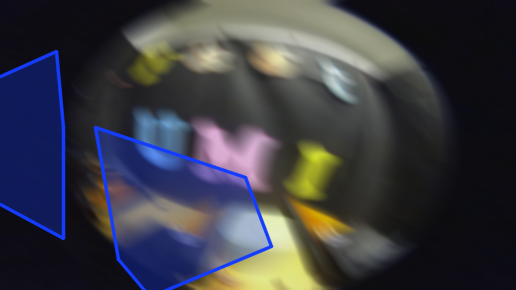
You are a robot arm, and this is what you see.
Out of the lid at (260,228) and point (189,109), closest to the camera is the lid at (260,228).
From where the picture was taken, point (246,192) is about 636 mm away.
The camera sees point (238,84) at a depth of 539 mm.
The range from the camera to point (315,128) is 580 mm.
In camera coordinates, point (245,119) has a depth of 566 mm.
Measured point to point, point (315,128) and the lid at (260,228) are 529 mm apart.
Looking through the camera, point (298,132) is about 581 mm away.
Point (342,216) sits 602 mm from the camera.
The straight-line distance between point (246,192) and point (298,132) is 417 mm.
